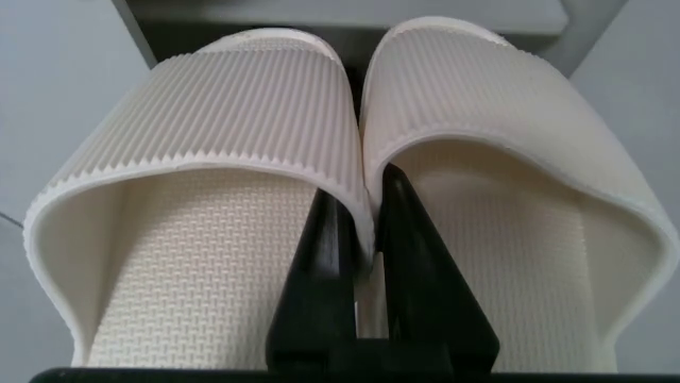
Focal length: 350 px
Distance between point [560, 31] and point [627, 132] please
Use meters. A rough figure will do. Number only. 0.10
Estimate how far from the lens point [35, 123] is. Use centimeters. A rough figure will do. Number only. 26
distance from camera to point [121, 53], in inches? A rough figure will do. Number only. 8
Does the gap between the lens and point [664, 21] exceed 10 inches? No.
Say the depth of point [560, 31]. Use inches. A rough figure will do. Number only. 10
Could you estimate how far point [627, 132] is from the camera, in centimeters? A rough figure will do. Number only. 19
